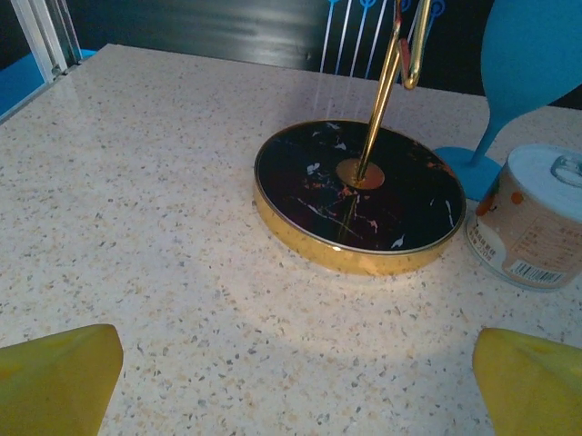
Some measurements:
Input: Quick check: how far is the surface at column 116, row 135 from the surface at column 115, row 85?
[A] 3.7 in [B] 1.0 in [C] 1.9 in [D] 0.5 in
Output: A
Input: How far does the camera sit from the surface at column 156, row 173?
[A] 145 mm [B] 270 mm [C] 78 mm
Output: B
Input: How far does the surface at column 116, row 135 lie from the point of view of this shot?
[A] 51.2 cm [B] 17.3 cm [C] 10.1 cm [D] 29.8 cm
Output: D
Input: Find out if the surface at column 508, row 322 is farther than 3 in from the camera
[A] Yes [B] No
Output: A
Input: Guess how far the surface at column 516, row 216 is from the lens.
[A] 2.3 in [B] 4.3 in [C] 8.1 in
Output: C
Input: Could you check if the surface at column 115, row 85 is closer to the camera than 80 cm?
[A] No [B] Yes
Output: B
